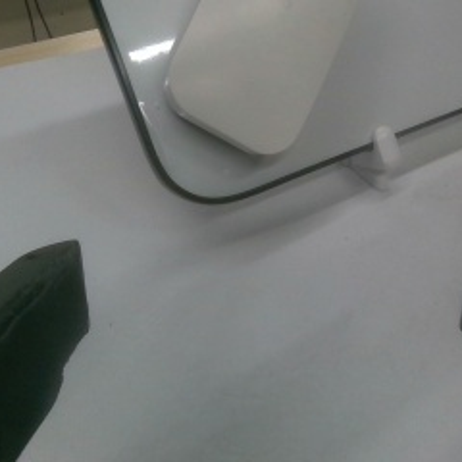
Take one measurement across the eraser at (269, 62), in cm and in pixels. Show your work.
Real span ≈ 6.3 cm
Edges: (186, 25), (321, 86)
Span in pixels = √((321 − 186)² + (86 − 25)²) = 148 px
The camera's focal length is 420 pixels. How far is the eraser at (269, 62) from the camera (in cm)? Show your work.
Depth = focal length × real span ÷ span in pixels = 420 × 6.3 ÷ 148 = 17.9 cm
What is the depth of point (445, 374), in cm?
16.8
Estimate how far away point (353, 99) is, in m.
0.218
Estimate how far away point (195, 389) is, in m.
0.167
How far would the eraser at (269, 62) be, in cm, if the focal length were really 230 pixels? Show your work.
Depth = focal length × real span ÷ span in pixels = 230 × 6.3 ÷ 148 = 9.8 cm
